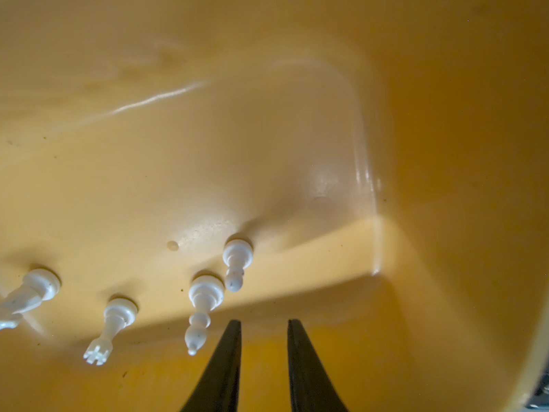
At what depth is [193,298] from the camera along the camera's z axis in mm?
126

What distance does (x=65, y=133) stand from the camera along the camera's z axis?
0.314ft

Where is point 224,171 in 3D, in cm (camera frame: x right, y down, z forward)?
(-2.3, -1.5, 10.4)

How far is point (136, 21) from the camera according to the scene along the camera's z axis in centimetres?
8.3

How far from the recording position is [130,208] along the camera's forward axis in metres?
0.110

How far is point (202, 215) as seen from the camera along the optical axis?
113 millimetres

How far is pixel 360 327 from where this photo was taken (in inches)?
5.20

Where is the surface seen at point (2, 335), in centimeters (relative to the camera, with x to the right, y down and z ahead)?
(-15.5, 6.9, 12.6)

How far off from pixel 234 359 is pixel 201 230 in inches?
2.35

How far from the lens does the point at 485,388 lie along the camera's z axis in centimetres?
8.5

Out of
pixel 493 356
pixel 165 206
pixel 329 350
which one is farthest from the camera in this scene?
pixel 329 350

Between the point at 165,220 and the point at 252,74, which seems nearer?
the point at 252,74

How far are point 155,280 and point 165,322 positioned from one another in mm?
33

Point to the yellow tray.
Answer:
(458, 179)

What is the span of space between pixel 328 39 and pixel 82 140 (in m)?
0.110

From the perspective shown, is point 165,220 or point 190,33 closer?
point 190,33

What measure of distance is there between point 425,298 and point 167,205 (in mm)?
125

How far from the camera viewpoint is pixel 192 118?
95mm
